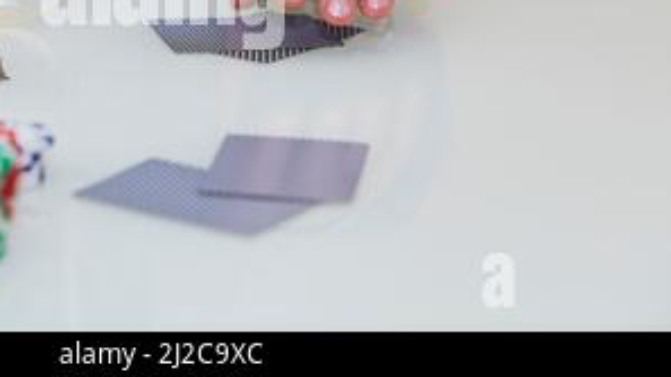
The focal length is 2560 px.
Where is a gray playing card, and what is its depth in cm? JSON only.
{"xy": [188, 199], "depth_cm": 103.6}
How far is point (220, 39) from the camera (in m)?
1.248
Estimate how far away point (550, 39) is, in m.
1.275
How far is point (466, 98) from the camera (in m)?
1.175
